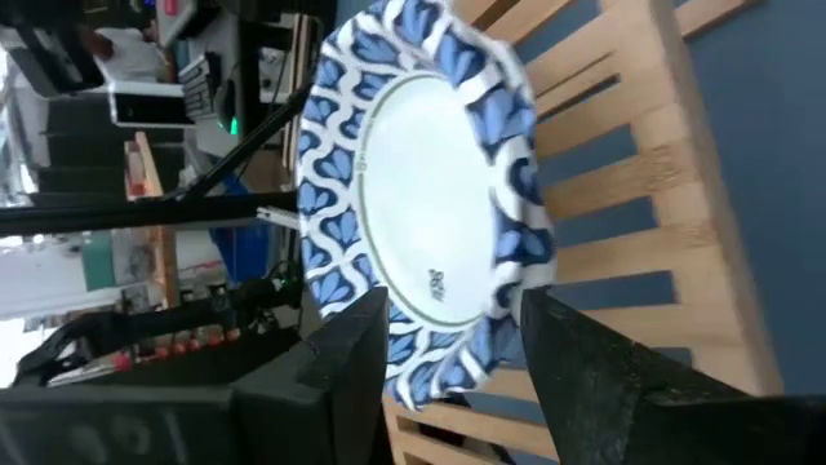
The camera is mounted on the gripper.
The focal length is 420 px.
I need the approach-axis distance from the fingertips to the white patterned bowl at (426,225).
Approx. 10.3 centimetres.
How far apart sideways are the gripper tips and the white patterned bowl at (426,225), and in what direction?
0.7 centimetres to the left.
